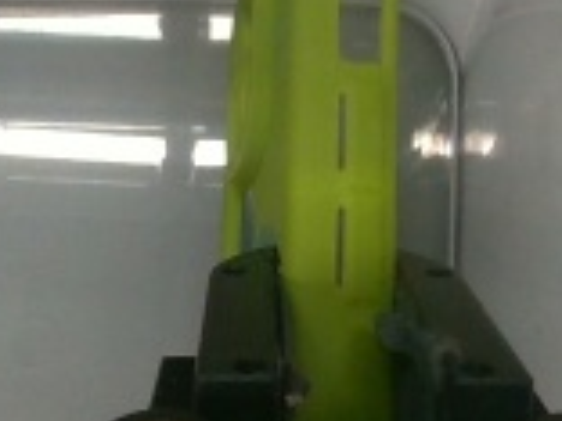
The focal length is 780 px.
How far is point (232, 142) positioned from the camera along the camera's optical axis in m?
0.169

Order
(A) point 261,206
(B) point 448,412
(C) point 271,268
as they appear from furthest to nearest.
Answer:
(A) point 261,206 > (C) point 271,268 > (B) point 448,412

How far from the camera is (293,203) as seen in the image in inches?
3.59

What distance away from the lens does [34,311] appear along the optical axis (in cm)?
17.1

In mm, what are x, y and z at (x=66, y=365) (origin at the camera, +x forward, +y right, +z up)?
(168, -47, -34)

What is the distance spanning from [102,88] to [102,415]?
74 mm

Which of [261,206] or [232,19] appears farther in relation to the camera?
[232,19]

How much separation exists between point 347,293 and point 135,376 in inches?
3.54

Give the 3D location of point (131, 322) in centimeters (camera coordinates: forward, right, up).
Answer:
(17.0, -3.3, -2.5)

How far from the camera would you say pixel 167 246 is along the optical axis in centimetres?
17.3

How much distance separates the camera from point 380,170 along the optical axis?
0.300ft

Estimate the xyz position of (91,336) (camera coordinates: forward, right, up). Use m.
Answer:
(0.169, -0.042, -0.028)

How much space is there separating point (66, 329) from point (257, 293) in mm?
90

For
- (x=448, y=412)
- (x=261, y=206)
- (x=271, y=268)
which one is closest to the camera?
(x=448, y=412)

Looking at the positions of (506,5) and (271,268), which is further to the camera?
(506,5)

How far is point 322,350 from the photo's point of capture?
90 mm

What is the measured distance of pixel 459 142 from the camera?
175mm

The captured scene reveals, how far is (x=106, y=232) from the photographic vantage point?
0.174 metres

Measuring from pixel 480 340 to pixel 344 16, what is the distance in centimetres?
4.0

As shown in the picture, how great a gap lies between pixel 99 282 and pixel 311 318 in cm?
9.3

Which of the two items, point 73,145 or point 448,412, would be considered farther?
point 73,145

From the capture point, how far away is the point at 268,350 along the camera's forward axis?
3.15 inches

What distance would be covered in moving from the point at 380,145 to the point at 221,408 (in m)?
0.036
